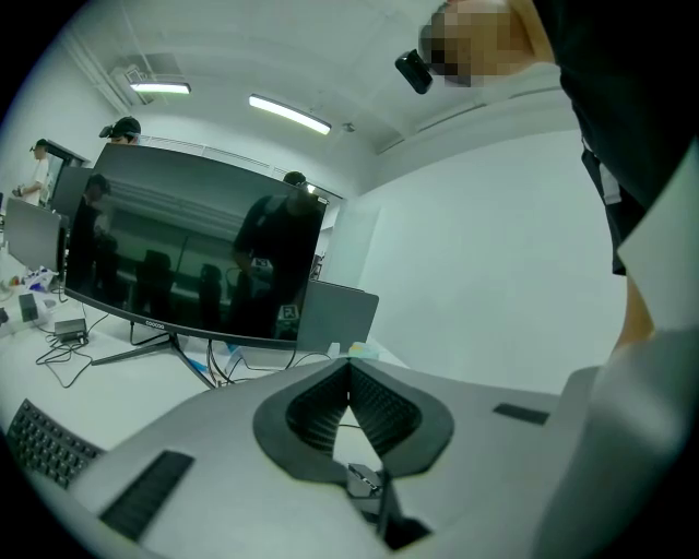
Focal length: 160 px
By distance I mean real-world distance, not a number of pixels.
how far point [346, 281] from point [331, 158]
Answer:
approximately 7.4 ft
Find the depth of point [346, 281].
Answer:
approximately 8.5 ft
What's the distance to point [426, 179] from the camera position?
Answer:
approximately 5.1 ft
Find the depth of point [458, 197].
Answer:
approximately 4.0 ft
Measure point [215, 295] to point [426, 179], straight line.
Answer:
approximately 6.7 ft
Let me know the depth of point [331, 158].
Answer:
approximately 8.5 ft
